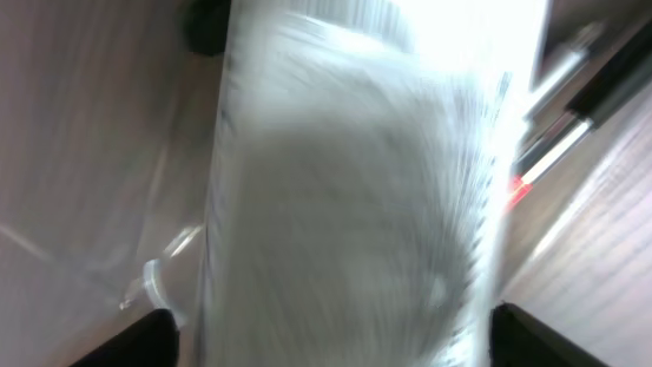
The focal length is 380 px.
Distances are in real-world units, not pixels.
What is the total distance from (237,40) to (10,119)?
0.423 ft

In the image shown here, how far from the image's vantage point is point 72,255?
210 mm

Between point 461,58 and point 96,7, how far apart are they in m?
0.148

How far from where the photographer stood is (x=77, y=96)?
0.178 m

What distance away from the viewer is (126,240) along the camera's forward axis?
0.649 ft

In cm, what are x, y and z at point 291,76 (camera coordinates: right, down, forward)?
(-1.3, -4.0, 14.5)

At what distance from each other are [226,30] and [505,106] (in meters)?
0.108

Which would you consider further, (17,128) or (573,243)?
(17,128)

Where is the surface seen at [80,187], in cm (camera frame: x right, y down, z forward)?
(-12.1, 0.2, 19.4)

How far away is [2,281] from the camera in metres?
0.230

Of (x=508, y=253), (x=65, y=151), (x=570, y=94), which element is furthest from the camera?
(x=65, y=151)

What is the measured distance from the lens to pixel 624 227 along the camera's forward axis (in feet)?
0.451

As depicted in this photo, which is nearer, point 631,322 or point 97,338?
point 631,322

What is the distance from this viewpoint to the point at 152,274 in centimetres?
20.1

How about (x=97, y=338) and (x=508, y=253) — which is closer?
(x=508, y=253)

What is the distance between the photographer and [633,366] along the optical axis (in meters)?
0.153

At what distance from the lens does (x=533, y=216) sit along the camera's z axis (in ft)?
0.474

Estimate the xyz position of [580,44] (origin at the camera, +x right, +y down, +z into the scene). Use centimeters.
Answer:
(8.5, -4.6, 12.3)

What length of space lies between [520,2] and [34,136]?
219 mm

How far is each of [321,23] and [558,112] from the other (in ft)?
0.296

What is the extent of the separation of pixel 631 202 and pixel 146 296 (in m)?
0.226

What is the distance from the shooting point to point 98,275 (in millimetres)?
210

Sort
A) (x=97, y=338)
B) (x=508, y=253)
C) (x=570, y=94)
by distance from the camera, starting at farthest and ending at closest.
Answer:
(x=97, y=338) → (x=508, y=253) → (x=570, y=94)
